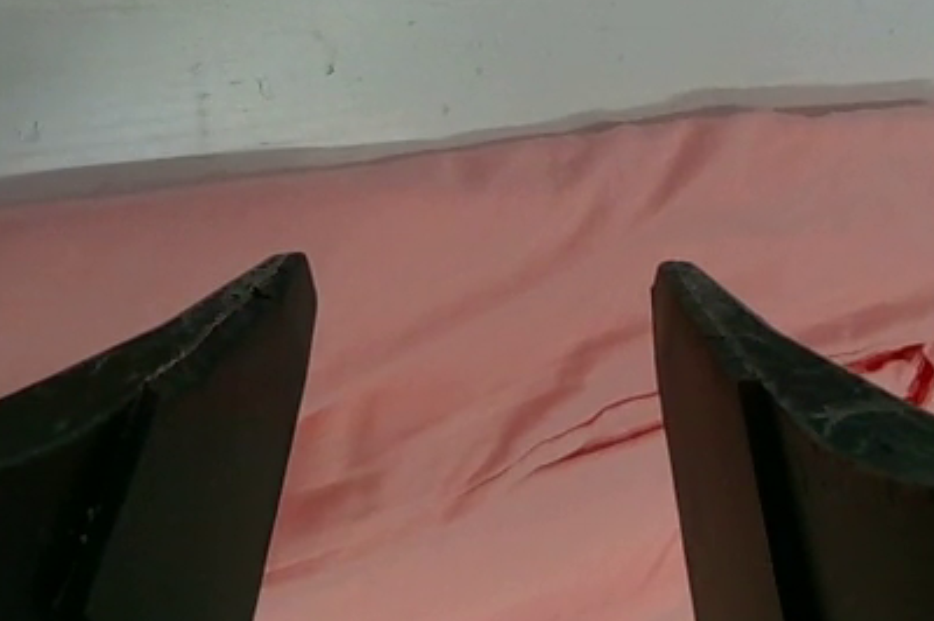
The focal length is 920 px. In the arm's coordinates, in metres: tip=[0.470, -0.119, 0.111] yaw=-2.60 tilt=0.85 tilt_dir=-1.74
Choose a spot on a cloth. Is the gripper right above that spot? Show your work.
Cloth: at (475, 552)
Going straight down, the gripper lands at: (265, 163)
Error right in the image ≈ 0.061 m
Error up in the image ≈ -0.141 m
Image right, in the arm's axes = (cos(yaw), sin(yaw)) = (cos(-2.60), sin(-2.60)) = (-0.857, -0.516)
Image up, in the arm's axes = (-sin(yaw), cos(yaw)) = (0.516, -0.857)
Move = error right × image right + error up × image up = 0.061 × (-0.857, -0.516) + (-0.141) × (0.516, -0.857) = (-0.125, 0.089) m
Goal = tip + move = (0.470, -0.119) + (-0.125, 0.089) = (0.345, -0.030) m
Length of the move = √((-0.125)² + 0.089²) = 0.153 m
Lined up (within 0.02 m)? 0.153 ≥ 0.02, so no
